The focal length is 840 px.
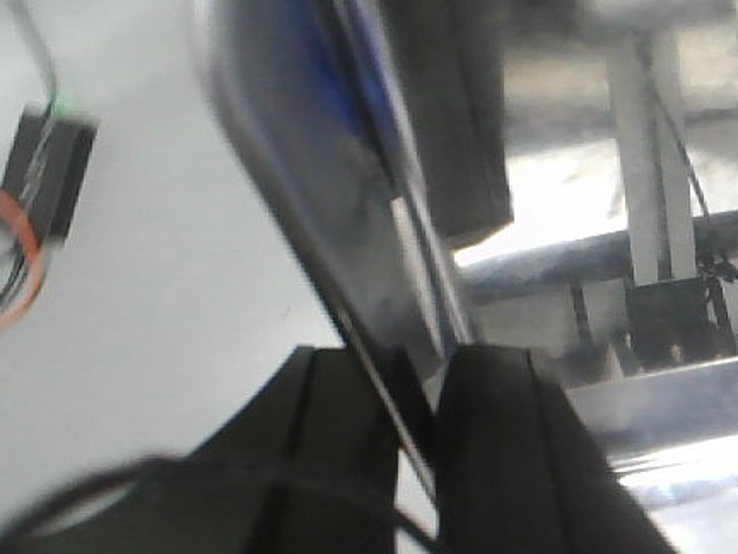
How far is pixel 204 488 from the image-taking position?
7.6 centimetres

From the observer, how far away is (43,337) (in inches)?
50.49

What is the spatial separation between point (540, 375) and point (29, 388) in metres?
1.302

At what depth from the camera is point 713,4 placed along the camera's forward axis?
147 millimetres

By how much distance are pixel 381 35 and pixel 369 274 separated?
4.6cm

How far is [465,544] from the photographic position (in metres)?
0.077

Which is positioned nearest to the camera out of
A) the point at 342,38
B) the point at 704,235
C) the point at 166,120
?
the point at 342,38

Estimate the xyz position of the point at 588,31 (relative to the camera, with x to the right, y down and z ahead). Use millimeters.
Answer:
(39, -44, 148)

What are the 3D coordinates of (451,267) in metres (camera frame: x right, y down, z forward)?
(0.019, -0.002, 0.194)

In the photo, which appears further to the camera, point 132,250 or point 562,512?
point 132,250

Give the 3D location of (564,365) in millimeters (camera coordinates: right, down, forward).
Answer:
(53, 24, 229)

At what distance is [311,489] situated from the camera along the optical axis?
0.084 metres

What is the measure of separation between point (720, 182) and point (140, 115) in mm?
1048

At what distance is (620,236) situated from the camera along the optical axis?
7.75 inches

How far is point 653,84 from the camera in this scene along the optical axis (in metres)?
0.159

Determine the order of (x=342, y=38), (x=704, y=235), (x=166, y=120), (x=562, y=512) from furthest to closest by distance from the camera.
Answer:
1. (x=166, y=120)
2. (x=704, y=235)
3. (x=342, y=38)
4. (x=562, y=512)

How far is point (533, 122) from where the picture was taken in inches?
6.38

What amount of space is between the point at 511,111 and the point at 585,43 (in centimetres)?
1.8

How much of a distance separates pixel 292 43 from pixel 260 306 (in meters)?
1.092

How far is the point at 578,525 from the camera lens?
0.079 m

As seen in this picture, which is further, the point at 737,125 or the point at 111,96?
the point at 111,96

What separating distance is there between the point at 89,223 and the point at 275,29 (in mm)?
1139
